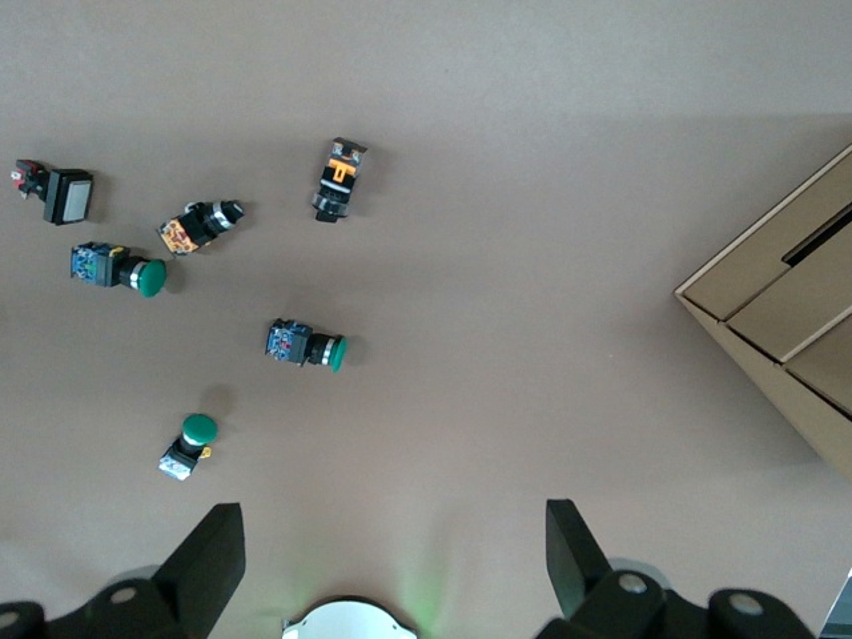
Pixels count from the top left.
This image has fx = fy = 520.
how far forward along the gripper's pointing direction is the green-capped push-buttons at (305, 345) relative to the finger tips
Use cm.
36.9 centimeters from the fingertips.
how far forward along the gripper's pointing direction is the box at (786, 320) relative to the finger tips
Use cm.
23.7 centimeters from the fingertips.
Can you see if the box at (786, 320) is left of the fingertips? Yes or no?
no
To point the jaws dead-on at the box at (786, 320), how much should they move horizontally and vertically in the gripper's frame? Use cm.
The gripper should go 29.1 centimeters to the right and 3.3 centimeters up.
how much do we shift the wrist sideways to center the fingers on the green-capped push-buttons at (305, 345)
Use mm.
Close to 113 millimeters to the left.
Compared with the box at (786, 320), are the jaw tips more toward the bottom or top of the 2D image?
The jaw tips are closer to the bottom edge than the box at (786, 320).
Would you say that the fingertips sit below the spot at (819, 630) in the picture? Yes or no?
No.
